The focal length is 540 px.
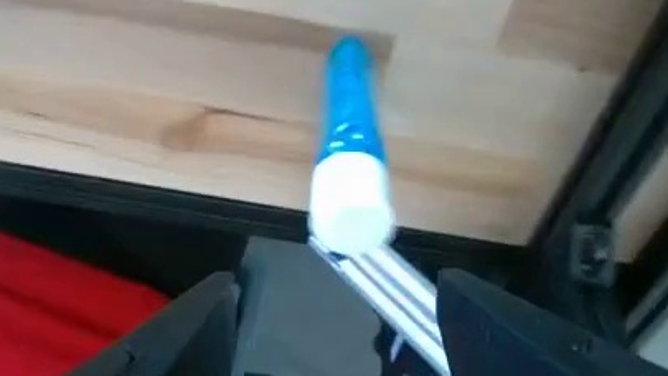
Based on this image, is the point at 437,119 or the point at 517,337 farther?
the point at 437,119

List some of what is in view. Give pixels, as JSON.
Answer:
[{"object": "blue white-capped bottle", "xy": [345, 149]}]

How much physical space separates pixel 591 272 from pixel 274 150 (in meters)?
0.151

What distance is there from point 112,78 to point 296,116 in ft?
0.264

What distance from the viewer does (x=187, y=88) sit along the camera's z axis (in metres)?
0.226

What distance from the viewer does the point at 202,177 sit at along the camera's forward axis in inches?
10.08

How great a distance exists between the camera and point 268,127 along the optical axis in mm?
239

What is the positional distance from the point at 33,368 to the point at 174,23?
0.336 m

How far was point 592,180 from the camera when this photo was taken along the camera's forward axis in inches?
9.30

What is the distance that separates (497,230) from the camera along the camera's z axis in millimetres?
275

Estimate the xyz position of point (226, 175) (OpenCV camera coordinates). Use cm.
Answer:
(-5.2, -0.6, 25.5)

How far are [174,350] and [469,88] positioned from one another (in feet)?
0.611

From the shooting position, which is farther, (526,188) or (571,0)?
(526,188)

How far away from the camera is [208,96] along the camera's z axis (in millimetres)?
229

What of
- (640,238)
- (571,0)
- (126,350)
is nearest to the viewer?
(126,350)

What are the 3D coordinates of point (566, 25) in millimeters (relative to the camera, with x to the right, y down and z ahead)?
(87, -61, 209)

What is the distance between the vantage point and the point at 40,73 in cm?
22.2

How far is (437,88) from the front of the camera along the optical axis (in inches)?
8.90
